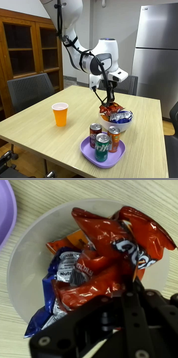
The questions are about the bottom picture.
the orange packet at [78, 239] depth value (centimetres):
24
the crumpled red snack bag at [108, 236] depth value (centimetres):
14
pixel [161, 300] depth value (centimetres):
12
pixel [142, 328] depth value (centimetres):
9
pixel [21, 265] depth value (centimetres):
22
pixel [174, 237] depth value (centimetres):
31
